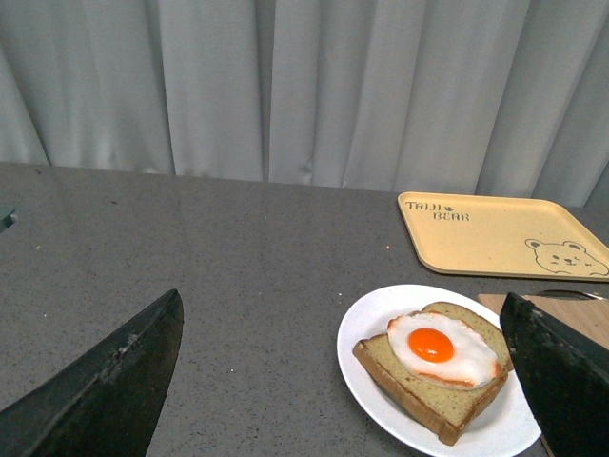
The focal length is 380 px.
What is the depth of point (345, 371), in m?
0.360
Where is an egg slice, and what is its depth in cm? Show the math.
Pixel: (439, 347)
Opposite edges: (387, 333), (499, 369)
Apparent size = √((499 - 387)² + (369 - 333)²) = 118 px
Real size ≈ 10.4 cm
Distance = focal length × real size / apparent size = 380 × 10.4 / 118 = 33.5 cm
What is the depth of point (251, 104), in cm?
65.9
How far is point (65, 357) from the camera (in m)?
0.383
